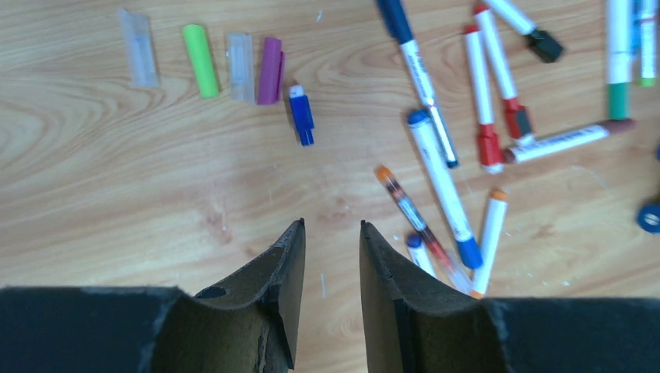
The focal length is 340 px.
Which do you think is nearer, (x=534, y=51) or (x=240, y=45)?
(x=240, y=45)

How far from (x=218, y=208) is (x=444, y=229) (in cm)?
18.2

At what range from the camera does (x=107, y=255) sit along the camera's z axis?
233 millimetres

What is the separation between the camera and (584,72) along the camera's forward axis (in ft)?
0.888

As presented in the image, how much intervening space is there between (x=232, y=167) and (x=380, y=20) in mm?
143

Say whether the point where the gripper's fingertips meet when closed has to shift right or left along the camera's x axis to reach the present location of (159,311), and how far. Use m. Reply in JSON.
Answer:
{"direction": "left", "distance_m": 0.016}

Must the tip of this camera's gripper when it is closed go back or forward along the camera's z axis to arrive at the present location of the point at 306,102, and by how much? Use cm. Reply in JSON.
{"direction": "forward", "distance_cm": 7.1}

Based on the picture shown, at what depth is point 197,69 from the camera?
0.665 ft

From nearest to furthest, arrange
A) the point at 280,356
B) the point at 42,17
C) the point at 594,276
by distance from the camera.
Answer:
the point at 280,356 → the point at 42,17 → the point at 594,276

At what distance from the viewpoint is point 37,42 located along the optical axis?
192mm

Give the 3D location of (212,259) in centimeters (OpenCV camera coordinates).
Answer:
(-9.2, 5.2, 25.0)

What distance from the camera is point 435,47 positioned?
0.788 ft

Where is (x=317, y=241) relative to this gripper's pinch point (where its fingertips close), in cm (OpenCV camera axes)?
(-1.3, 2.3, 11.4)

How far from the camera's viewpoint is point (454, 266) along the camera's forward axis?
0.290 metres

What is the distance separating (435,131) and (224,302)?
0.217 meters

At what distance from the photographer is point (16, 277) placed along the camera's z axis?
8.85 inches

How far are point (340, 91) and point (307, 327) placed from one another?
7.61 inches

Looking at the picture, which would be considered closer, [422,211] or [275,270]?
[275,270]

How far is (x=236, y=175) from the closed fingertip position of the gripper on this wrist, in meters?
0.114

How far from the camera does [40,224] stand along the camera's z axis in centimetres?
21.9

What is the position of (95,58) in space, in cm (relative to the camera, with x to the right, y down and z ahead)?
(-14.5, -7.9, 20.0)

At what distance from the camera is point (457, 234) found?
27.3 centimetres

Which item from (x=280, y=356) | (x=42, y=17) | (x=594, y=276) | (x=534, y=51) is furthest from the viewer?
(x=594, y=276)

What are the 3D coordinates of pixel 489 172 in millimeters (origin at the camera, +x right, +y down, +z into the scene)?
(127, -14, 278)

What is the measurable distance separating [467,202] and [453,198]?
28mm

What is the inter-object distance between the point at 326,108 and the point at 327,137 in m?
0.021

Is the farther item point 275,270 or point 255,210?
point 255,210
